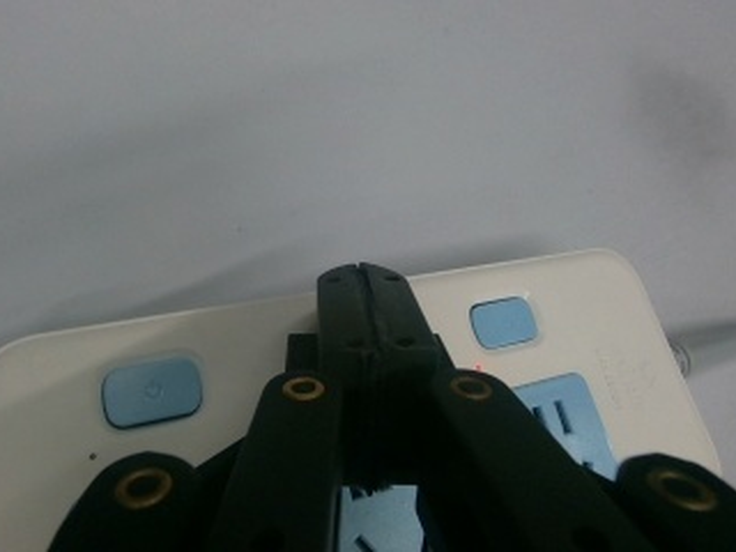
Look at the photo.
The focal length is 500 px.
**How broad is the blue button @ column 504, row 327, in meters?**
0.01

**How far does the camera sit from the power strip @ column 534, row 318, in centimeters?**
13

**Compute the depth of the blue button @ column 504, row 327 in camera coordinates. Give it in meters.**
0.12

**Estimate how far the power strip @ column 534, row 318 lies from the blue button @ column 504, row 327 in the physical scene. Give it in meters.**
0.01

